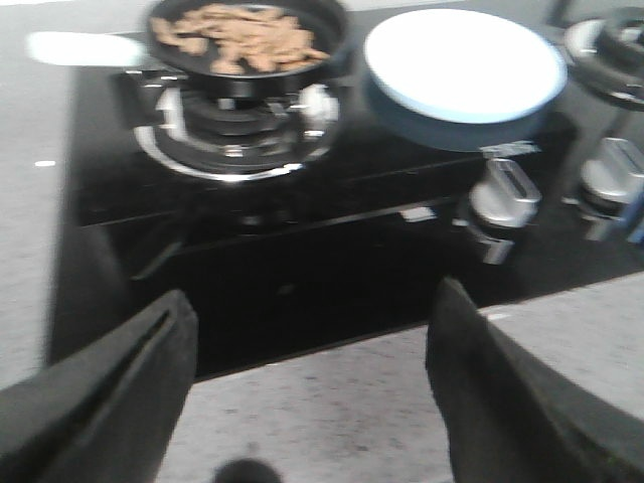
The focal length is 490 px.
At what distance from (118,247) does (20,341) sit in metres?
0.08

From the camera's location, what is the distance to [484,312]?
0.32m

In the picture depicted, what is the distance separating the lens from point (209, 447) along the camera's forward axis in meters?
0.26

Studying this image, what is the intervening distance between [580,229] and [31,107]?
477 millimetres

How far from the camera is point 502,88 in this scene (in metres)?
0.48

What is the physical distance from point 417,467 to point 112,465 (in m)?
0.22

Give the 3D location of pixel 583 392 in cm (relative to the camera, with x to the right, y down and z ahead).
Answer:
(3.9, 2.6, 7.4)

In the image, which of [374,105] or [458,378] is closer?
[458,378]

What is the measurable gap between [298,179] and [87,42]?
0.565ft

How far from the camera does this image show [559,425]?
68 millimetres

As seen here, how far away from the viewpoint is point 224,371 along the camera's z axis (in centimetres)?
28.9

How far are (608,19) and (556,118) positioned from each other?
0.512ft

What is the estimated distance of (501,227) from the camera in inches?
14.23

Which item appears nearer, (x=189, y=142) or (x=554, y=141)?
(x=189, y=142)

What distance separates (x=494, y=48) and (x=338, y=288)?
345 millimetres

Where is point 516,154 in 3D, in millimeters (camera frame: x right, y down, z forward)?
(166, -55, 425)

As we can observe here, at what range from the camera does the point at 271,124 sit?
1.310 feet

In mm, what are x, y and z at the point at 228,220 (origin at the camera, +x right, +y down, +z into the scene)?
(-69, 1, 365)

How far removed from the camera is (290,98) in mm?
367

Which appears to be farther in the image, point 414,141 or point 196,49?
point 414,141

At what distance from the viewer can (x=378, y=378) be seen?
29.3 centimetres

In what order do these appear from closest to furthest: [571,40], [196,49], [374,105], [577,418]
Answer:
[577,418]
[196,49]
[374,105]
[571,40]

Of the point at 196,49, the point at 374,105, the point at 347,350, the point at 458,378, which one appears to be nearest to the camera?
the point at 458,378
